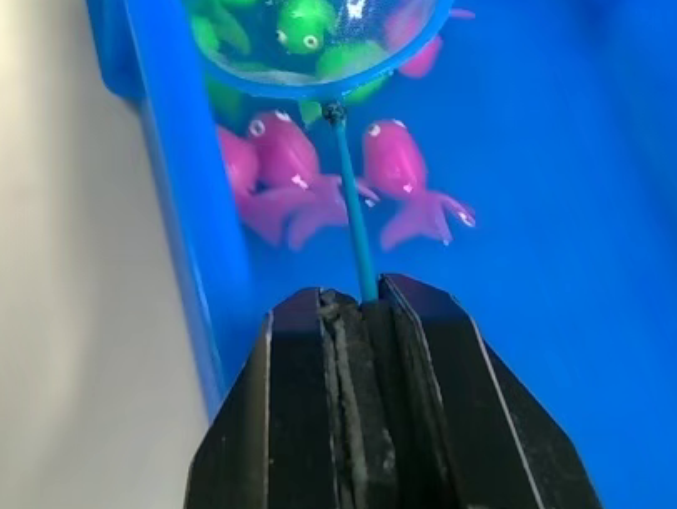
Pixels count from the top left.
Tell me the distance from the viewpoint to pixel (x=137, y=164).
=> around 18.5cm
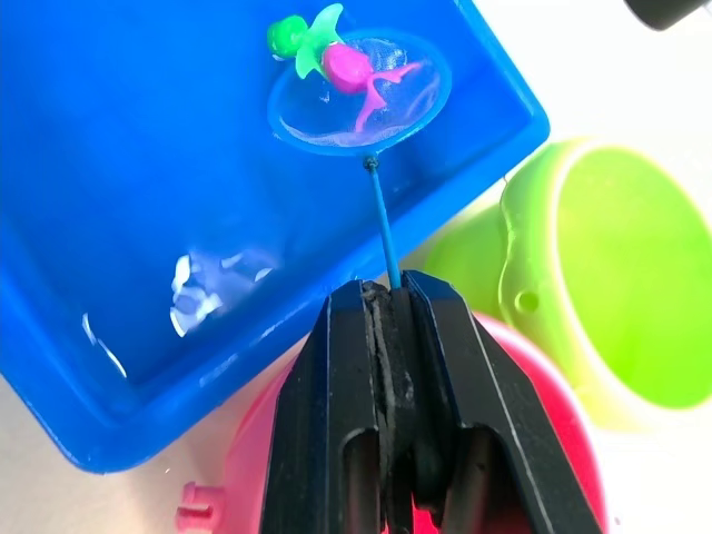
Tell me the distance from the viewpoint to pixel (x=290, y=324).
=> around 12.4cm
